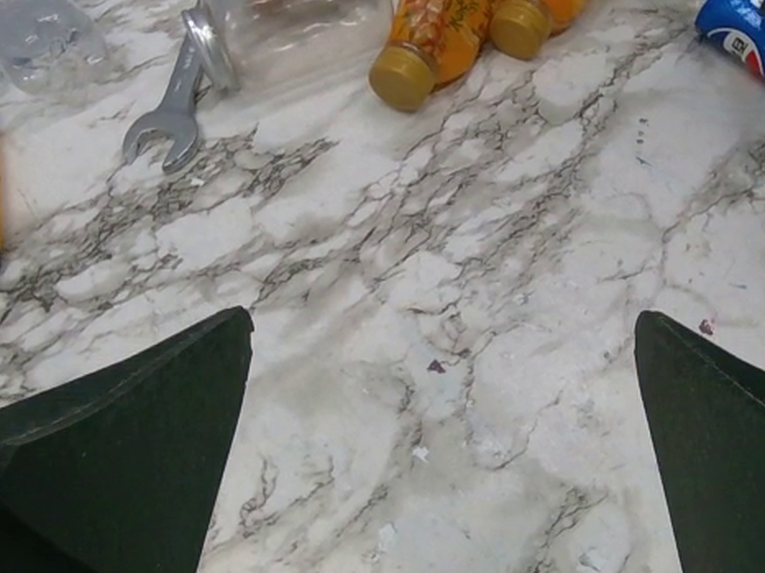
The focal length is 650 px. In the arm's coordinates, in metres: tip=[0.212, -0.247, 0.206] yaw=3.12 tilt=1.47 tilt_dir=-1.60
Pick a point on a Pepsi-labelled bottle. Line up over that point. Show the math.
Pepsi-labelled bottle: pixel (48, 46)
Going straight down, the gripper lands at: (449, 508)
Error right in the picture: about -0.257 m
Error up in the picture: about 0.262 m
Picture right, in the arm's axes = (cos(yaw), sin(yaw)) = (cos(3.12), sin(3.12)) = (-1.000, 0.022)
Picture up, in the arm's axes = (-sin(yaw), cos(yaw)) = (-0.022, -1.000)
Move = error right * picture right + error up * picture up = -0.257 * (-1.000, 0.022) + 0.262 * (-0.022, -1.000) = (0.251, -0.268) m
Target = tip + move = (0.212, -0.247) + (0.251, -0.268) = (0.463, -0.515) m
Length of the move = sqrt(0.251^2 + (-0.268)^2) = 0.367 m
Already lined up (within 0.02 m)? 0.367 >= 0.02, so no
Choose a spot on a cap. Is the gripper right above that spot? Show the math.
Cap: pixel (403, 79)
Going straight down, the gripper lands at: (449, 508)
Error right in the picture: about -0.033 m
Error up in the picture: about 0.251 m
Picture right, in the arm's axes = (cos(yaw), sin(yaw)) = (cos(3.12), sin(3.12)) = (-1.000, 0.022)
Picture up, in the arm's axes = (-sin(yaw), cos(yaw)) = (-0.022, -1.000)
Move = error right * picture right + error up * picture up = -0.033 * (-1.000, 0.022) + 0.251 * (-0.022, -1.000) = (0.027, -0.252) m
Target = tip + move = (0.212, -0.247) + (0.027, -0.252) = (0.239, -0.499) m
Length of the move = sqrt(0.027^2 + (-0.252)^2) = 0.253 m
Lined up (within 0.02 m)? 0.253 >= 0.02, so no
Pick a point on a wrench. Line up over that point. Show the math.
Wrench: pixel (173, 120)
Going straight down, the gripper lands at: (449, 508)
Error right in the picture: about -0.186 m
Error up in the picture: about 0.237 m
Picture right, in the arm's axes = (cos(yaw), sin(yaw)) = (cos(3.12), sin(3.12)) = (-1.000, 0.022)
Picture up, in the arm's axes = (-sin(yaw), cos(yaw)) = (-0.022, -1.000)
Move = error right * picture right + error up * picture up = -0.186 * (-1.000, 0.022) + 0.237 * (-0.022, -1.000) = (0.181, -0.241) m
Target = tip + move = (0.212, -0.247) + (0.181, -0.241) = (0.393, -0.488) m
Length of the move = sqrt(0.181^2 + (-0.241)^2) = 0.301 m
Already lined up (within 0.02 m)? 0.301 >= 0.02, so no
